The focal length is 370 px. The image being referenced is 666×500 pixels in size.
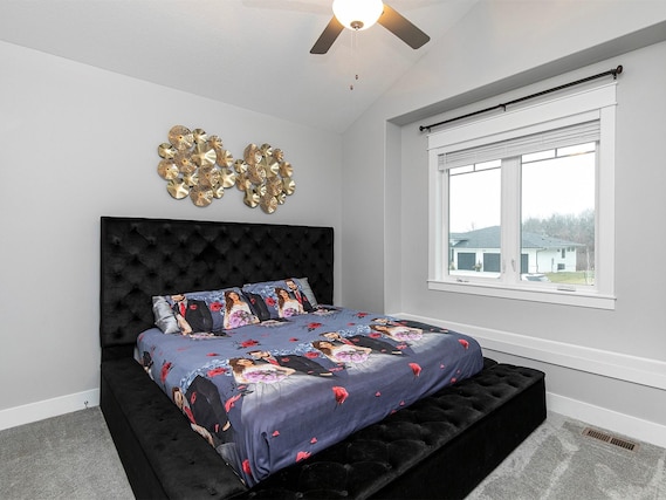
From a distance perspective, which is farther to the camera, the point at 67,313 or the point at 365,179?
the point at 365,179

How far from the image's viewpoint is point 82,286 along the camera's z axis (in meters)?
2.73

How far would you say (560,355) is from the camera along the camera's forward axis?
8.78 feet

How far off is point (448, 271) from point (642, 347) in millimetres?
1595

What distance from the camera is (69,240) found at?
2.67 metres

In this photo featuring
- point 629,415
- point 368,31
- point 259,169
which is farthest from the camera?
point 259,169

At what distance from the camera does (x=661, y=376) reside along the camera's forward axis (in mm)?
2217

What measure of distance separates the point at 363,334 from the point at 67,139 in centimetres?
254

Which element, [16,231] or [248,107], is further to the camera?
[248,107]

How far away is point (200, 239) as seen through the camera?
125 inches

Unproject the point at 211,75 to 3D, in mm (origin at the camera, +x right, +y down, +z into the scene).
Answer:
(-1023, -1467, 3085)

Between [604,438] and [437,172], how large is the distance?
2460 mm

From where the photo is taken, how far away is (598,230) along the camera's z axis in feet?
8.49

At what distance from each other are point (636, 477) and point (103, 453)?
9.65ft

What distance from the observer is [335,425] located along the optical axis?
1609mm

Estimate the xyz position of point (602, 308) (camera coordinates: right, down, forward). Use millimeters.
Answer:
(1898, 413, 2560)

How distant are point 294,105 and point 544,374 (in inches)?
126

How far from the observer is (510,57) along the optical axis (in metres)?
2.84

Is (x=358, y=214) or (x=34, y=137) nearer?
(x=34, y=137)

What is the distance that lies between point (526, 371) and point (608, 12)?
7.94 ft

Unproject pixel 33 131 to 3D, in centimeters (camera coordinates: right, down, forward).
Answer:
(-206, -81, 254)

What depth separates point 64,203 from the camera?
8.71ft

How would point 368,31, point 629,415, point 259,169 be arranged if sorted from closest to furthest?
point 629,415 < point 368,31 < point 259,169
